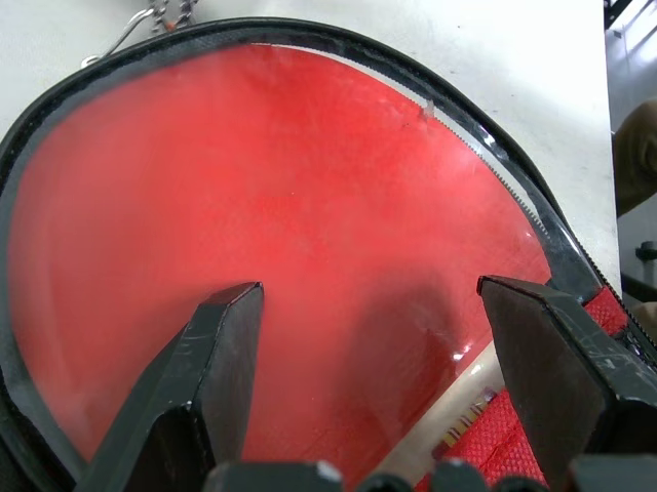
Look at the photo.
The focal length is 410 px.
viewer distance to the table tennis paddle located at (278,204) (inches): 4.8
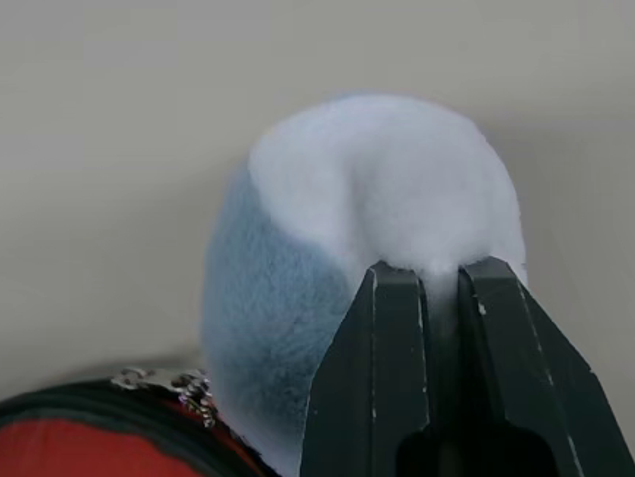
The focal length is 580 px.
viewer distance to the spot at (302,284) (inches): 3.8
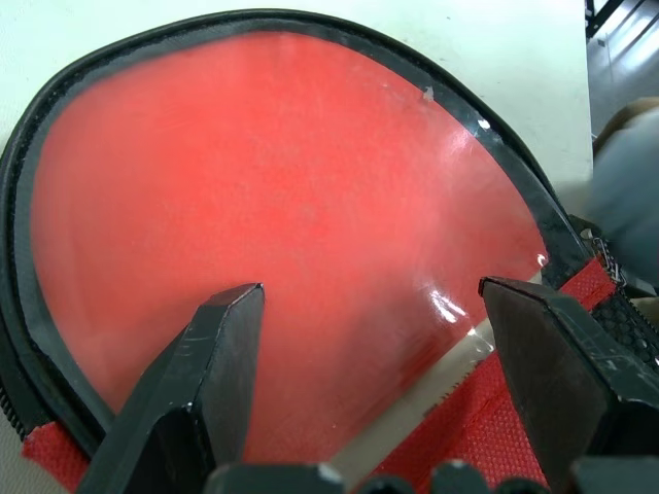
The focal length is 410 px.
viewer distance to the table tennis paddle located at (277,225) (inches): 4.8
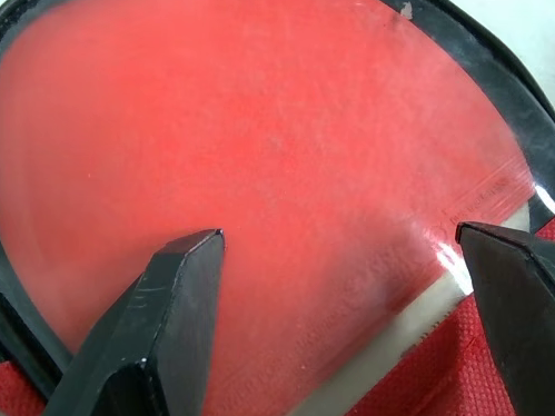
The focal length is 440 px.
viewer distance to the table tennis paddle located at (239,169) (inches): 4.8
